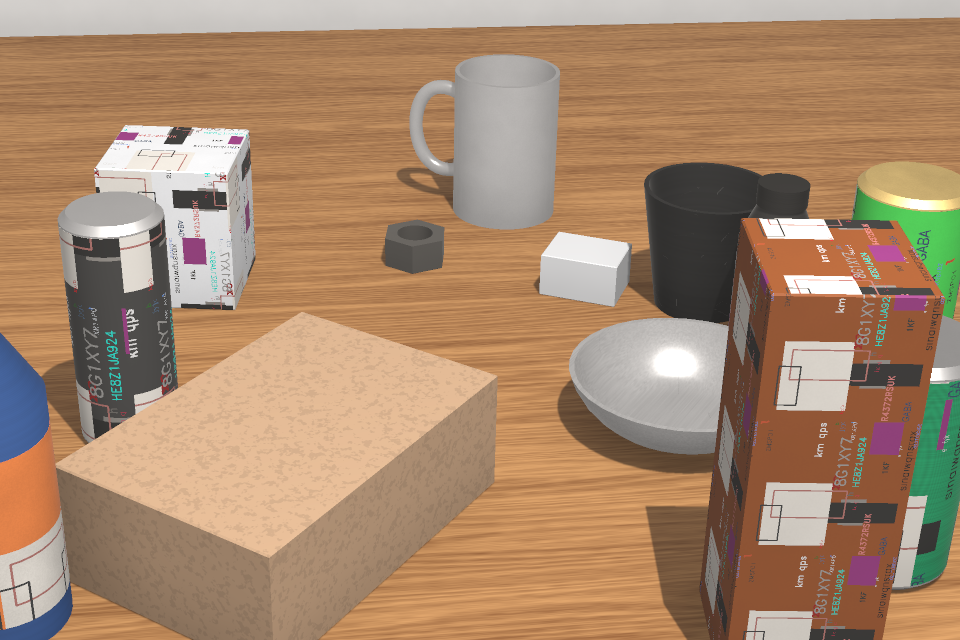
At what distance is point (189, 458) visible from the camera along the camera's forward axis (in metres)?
0.696

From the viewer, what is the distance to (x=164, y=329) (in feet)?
2.613

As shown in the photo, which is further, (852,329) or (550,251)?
(550,251)

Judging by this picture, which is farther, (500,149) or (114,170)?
(500,149)

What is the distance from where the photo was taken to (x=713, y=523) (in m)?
0.688

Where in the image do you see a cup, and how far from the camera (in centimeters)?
(695, 236), 93.1 centimeters

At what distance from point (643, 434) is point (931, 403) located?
0.556 ft

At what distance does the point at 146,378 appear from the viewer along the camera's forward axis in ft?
2.614

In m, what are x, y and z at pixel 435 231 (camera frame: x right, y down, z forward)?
(-0.030, -0.060, 1.034)

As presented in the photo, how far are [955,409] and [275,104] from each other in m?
0.773

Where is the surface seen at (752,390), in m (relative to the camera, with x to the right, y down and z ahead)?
(0.108, 0.028, 0.604)

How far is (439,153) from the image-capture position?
3.992 feet

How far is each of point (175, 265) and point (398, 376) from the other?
0.248 metres

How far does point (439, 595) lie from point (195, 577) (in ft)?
0.389

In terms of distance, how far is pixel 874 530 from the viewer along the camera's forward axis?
2.039ft

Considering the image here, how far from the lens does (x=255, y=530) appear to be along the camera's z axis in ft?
2.125

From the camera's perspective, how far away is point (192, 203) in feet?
3.066

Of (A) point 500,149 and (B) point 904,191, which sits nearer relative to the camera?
(B) point 904,191
